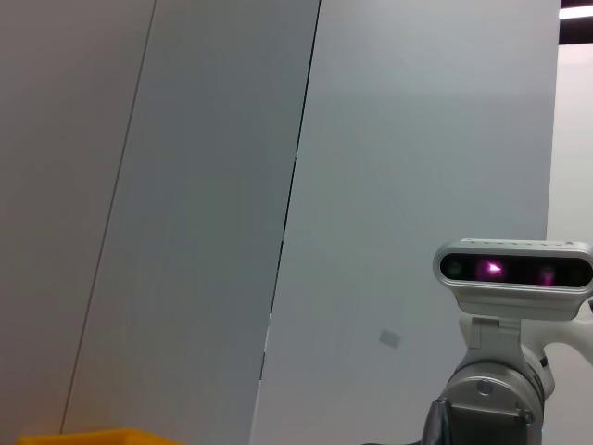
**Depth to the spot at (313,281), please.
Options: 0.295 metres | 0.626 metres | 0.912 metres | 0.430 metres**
0.912 metres

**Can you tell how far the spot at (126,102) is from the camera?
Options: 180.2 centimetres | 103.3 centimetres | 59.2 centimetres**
59.2 centimetres

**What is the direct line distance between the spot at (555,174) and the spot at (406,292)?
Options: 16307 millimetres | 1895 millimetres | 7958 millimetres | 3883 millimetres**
1895 millimetres

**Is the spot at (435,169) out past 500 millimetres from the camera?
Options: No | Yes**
Yes

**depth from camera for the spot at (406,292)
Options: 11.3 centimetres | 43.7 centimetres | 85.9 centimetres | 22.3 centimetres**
85.9 centimetres

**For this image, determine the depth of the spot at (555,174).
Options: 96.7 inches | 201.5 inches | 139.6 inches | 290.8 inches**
96.7 inches

